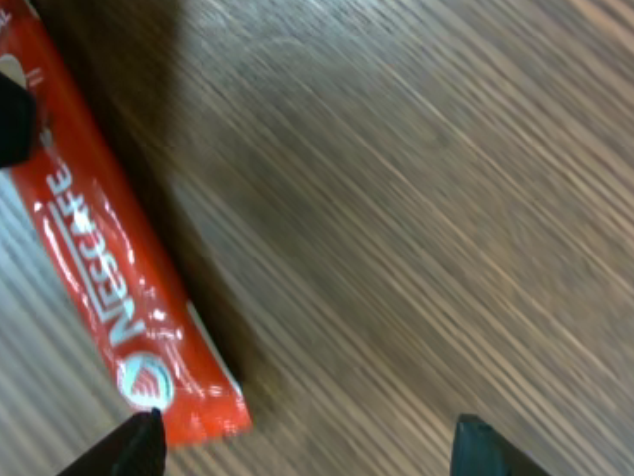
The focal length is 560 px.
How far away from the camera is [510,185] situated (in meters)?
0.116

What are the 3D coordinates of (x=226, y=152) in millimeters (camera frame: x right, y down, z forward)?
(-22, -20, 134)

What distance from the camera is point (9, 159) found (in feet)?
0.394

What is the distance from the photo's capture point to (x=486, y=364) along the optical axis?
12.1 cm

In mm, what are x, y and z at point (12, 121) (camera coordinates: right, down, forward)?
(-65, -25, 118)

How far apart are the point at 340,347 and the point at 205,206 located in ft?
0.155

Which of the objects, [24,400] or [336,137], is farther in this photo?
[24,400]

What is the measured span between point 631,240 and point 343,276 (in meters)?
0.059

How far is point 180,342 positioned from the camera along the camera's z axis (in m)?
0.130

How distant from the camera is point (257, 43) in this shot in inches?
5.08

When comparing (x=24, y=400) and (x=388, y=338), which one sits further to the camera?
(x=24, y=400)

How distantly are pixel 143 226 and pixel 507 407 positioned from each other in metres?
0.093

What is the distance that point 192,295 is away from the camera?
0.461 ft

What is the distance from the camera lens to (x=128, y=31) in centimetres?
13.9

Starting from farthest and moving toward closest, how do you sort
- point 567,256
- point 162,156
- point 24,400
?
1. point 24,400
2. point 162,156
3. point 567,256

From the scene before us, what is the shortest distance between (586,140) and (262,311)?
0.262 ft

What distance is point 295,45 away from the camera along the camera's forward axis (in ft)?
0.414

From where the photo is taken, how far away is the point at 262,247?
134mm

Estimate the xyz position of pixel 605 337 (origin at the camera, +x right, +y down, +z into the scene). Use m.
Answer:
(0.058, 0.020, 0.113)

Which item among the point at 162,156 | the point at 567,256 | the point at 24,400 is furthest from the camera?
the point at 24,400

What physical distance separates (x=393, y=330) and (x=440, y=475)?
0.034 meters

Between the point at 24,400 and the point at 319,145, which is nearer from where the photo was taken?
the point at 319,145

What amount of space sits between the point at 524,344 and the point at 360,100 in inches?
2.46
